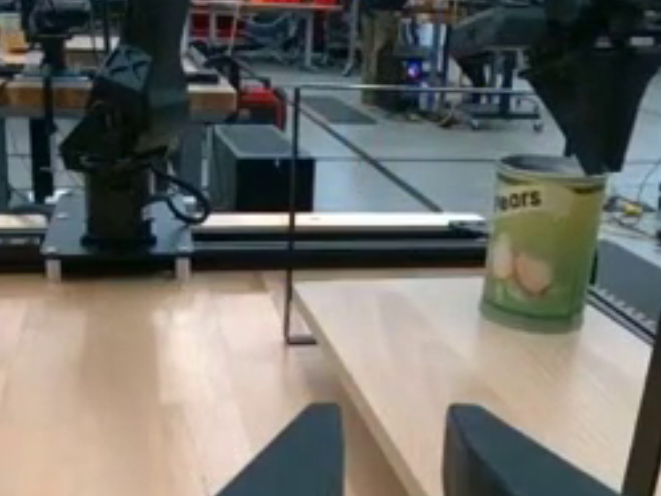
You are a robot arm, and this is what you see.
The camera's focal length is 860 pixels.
How far into the scene is the point at (603, 152), counting from the camera?
1: 203.4 centimeters 2: 27.7 centimeters 3: 53.8 centimeters 4: 104.6 centimeters
-> 3
which is nearer, the point at (617, 407) or the point at (62, 83)
1: the point at (617, 407) 2: the point at (62, 83)
-> 1
What depth does the camera see the point at (261, 340) at?
1: 7.5 centimeters 2: 30.4 centimeters 3: 60.9 centimeters 4: 15.1 centimeters
-> 3
Is the point at (372, 401) farther from the camera than the point at (370, 38)?
1: Yes 2: No
-> 2
Using depth, how far is the point at (372, 401) from the point at (370, 38)?
1: 585.5 centimeters 2: 402.6 centimeters 3: 276.8 centimeters
-> 2
For this image, determine the depth of the point at (155, 385).
1: 15.3 centimeters 2: 53.6 centimeters 3: 28.6 centimeters 4: 100.4 centimeters
-> 2
